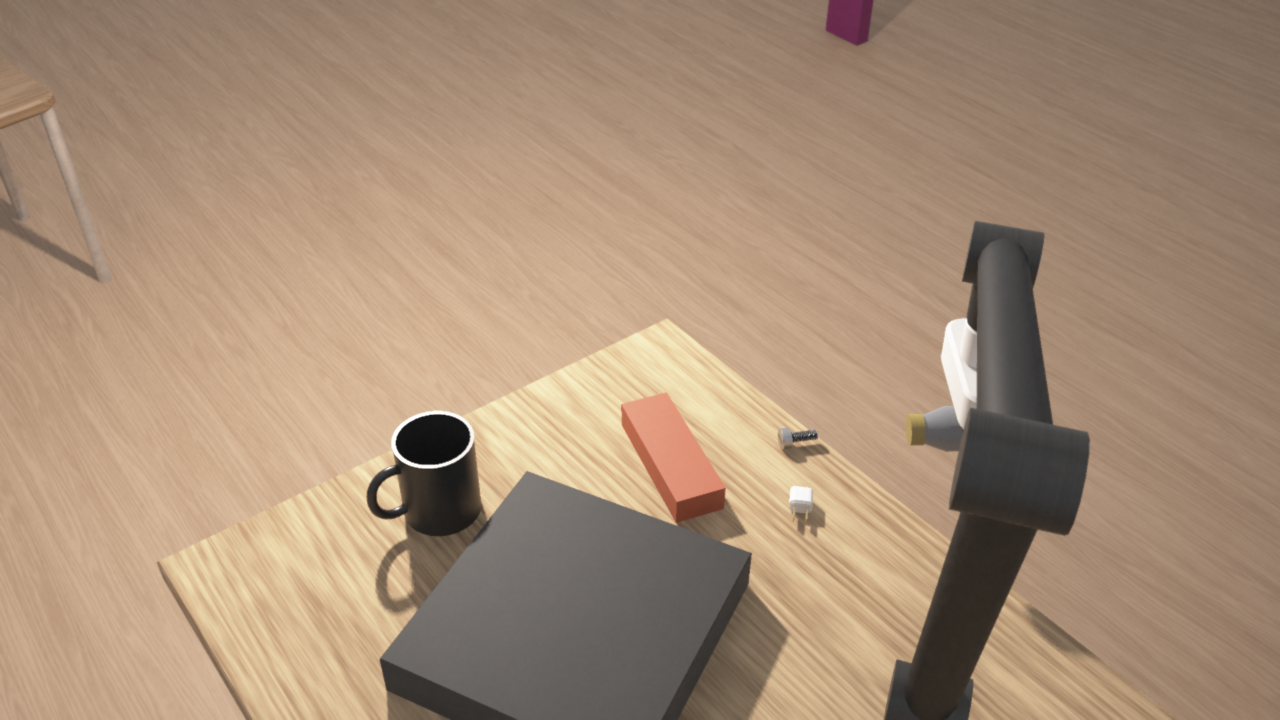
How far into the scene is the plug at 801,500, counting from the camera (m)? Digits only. 1.18
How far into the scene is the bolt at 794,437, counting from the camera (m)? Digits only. 1.26
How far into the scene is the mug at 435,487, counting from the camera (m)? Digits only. 1.12
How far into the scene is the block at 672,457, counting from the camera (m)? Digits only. 1.21
